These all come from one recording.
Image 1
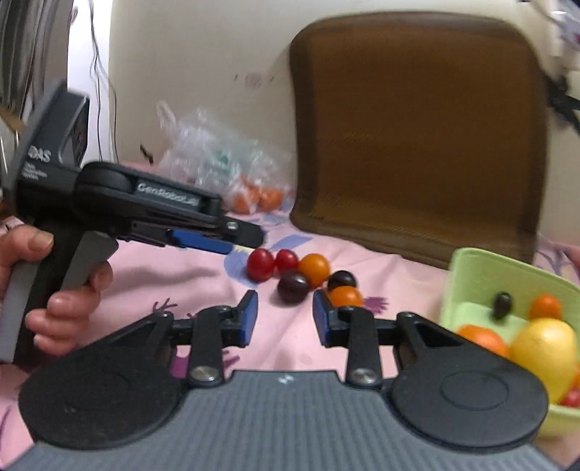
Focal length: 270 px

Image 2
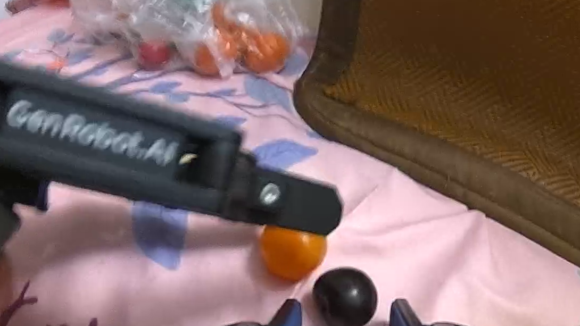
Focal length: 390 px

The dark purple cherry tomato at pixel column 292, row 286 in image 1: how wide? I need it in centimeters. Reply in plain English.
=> My estimate is 2.8 cm.
